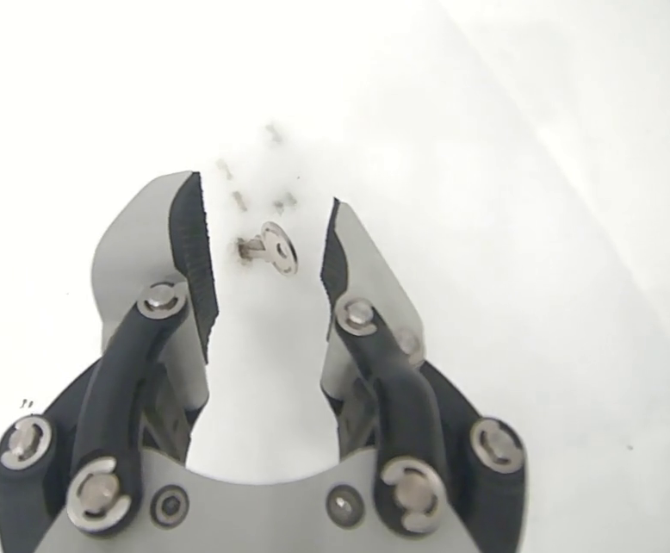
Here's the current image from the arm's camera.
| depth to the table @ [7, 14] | 6 inches |
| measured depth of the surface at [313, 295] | 6 inches |
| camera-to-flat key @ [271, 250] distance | 6 inches |
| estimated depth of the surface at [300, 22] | 6 inches |
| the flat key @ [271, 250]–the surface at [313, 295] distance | 1 inch |
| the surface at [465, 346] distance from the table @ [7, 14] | 10 inches |
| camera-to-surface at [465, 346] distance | 6 inches |
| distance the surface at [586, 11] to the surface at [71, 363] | 10 inches |
